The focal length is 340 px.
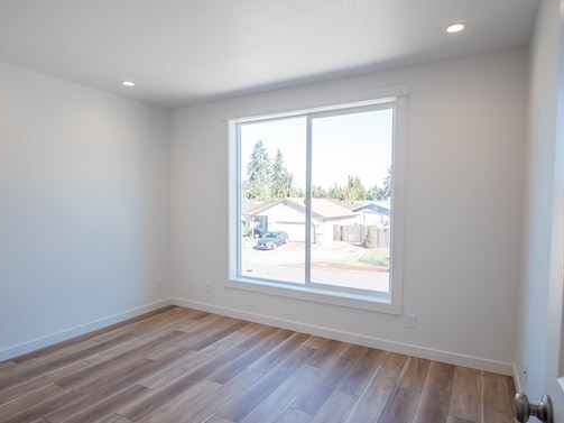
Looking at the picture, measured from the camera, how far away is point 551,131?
1.73 meters

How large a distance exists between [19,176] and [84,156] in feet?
2.17

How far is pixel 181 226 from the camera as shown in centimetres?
461

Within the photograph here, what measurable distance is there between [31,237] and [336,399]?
3.10m

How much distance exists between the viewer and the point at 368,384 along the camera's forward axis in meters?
2.65

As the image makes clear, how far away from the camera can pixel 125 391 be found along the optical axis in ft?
8.33

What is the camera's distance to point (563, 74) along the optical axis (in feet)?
2.63

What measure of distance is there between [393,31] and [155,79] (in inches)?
90.5

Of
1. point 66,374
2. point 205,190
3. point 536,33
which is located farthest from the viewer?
point 205,190

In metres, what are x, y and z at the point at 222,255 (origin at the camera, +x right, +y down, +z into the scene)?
(-0.75, 0.55, 4.26)

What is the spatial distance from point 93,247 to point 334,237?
2656mm

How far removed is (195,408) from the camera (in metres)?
2.32

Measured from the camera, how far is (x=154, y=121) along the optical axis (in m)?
4.46

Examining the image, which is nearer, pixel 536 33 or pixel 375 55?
pixel 536 33

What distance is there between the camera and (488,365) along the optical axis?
283 cm

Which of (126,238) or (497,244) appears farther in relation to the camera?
(126,238)

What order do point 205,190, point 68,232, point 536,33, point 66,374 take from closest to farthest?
point 536,33 < point 66,374 < point 68,232 < point 205,190

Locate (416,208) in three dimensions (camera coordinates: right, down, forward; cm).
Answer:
(121, -3, 311)

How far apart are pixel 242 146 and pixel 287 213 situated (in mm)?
1065

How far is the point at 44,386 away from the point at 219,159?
2807 millimetres

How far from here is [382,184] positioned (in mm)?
3371

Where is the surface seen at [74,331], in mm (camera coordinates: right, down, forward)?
(-2195, 1270, 3554)
